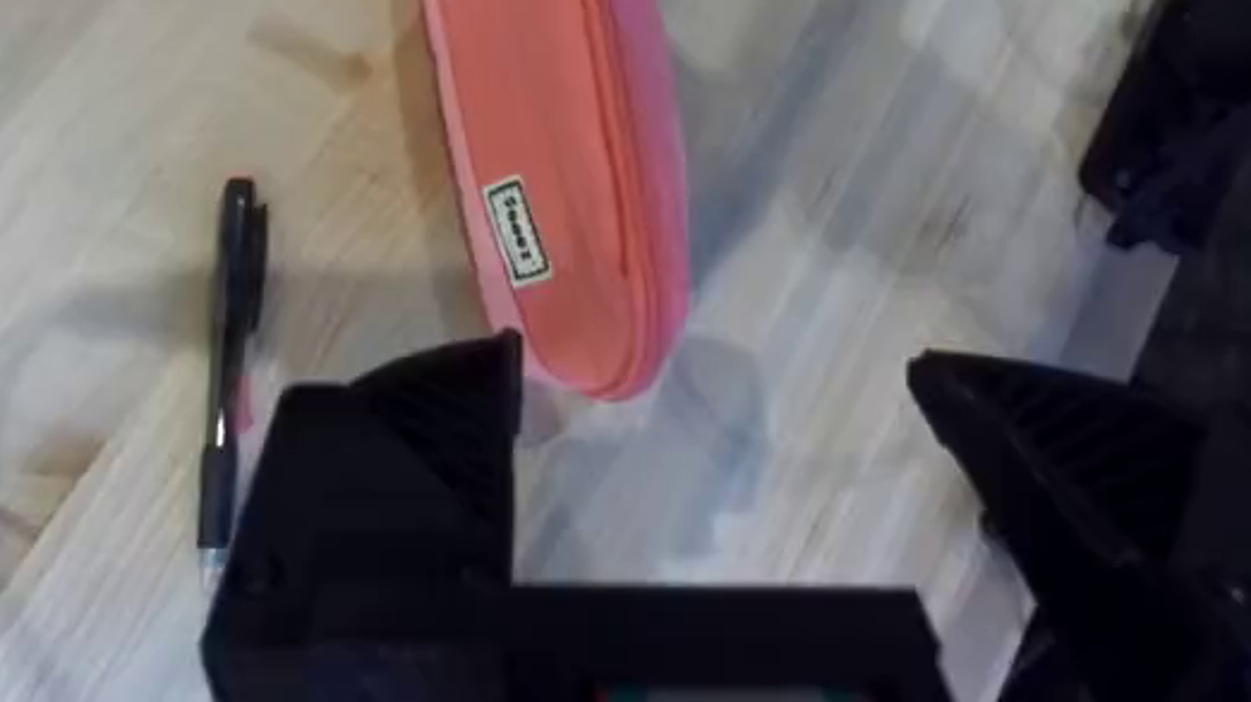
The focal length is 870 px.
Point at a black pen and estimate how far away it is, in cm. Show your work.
Pixel: (240, 214)
Endpoints: (210, 590), (247, 180)
Size in pixels = sqrt((247 - 210)^2 + (590 - 180)^2) = 412 px
Actual size ≈ 14.1 cm
Depth = focal length * actual size / size in pixels = 870 * 14.1 / 412 = 29.8 cm
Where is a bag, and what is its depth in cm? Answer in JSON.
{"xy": [545, 29], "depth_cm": 25.3}
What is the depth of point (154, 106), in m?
0.31
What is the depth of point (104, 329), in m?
0.30
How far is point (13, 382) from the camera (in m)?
0.29
